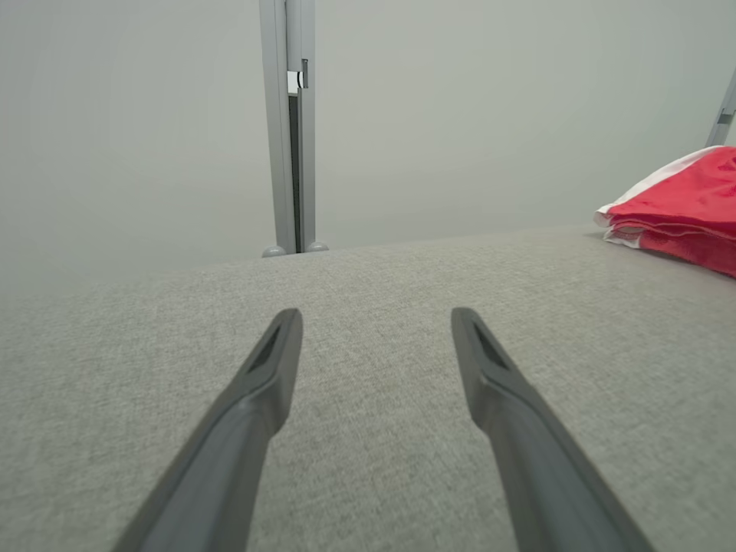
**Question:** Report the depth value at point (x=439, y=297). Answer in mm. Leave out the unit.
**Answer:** 207

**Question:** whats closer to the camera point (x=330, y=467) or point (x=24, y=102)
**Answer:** point (x=330, y=467)

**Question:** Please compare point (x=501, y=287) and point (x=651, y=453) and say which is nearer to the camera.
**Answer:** point (x=651, y=453)

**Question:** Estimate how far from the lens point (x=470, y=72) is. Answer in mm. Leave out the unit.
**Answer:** 604

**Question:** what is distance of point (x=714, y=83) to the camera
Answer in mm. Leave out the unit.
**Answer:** 795

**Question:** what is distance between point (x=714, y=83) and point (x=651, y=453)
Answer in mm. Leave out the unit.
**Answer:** 1088

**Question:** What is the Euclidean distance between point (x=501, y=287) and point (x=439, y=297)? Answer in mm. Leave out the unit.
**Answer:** 43

